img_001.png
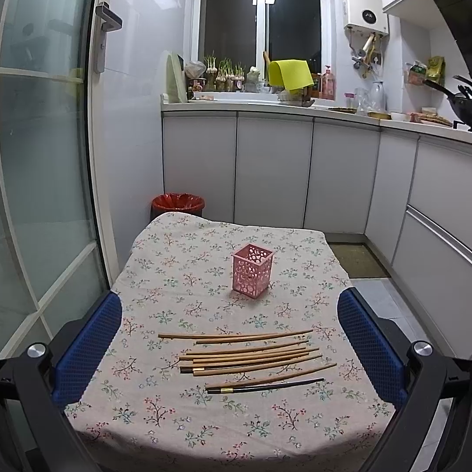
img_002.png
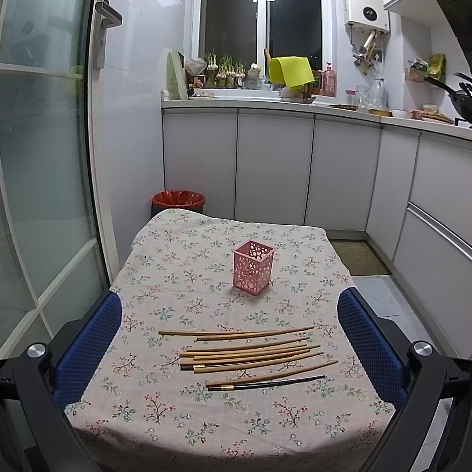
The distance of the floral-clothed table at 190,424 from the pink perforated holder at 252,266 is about 36.8 cm.
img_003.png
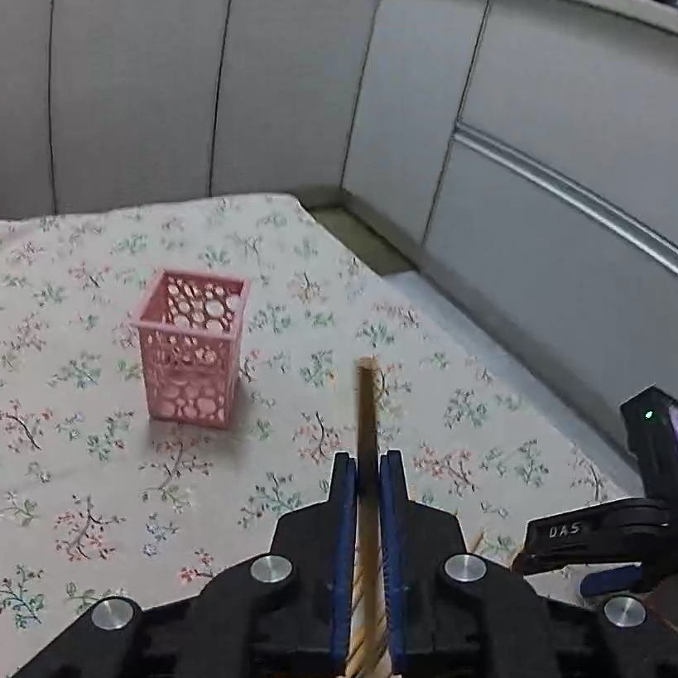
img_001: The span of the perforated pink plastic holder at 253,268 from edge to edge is 9.3 cm.
